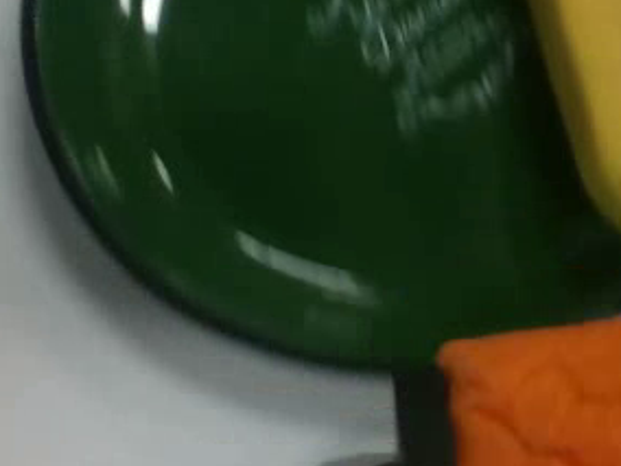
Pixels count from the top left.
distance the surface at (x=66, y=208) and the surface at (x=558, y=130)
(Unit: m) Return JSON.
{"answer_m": 0.148}

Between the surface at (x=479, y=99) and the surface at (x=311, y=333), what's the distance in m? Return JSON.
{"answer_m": 0.089}

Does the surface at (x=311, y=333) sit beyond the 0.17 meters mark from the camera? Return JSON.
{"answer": true}

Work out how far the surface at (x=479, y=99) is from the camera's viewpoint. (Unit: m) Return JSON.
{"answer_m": 0.393}

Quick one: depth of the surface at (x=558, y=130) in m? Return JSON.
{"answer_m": 0.388}

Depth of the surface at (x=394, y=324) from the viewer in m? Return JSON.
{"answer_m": 0.370}

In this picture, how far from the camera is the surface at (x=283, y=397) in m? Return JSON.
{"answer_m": 0.378}

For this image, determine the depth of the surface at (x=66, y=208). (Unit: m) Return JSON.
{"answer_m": 0.397}

